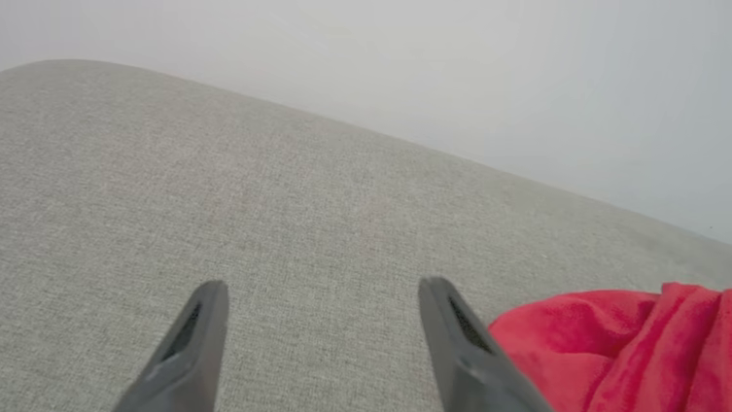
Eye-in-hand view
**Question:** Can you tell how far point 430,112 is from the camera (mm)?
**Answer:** 616 mm

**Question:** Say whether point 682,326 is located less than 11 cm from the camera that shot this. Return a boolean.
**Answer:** False

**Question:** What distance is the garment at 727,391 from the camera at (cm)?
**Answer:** 19 cm

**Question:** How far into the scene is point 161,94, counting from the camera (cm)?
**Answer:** 40 cm

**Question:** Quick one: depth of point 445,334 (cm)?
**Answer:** 9 cm

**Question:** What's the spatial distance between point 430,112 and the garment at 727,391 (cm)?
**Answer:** 47 cm

